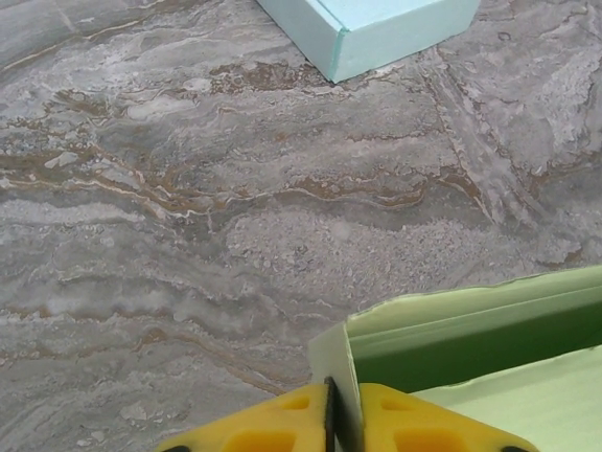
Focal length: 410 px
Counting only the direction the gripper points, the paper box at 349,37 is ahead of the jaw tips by 22.6cm.
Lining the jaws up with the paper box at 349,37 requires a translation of 0.2cm right and 8.3cm up.
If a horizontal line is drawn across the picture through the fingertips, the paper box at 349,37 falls above it.
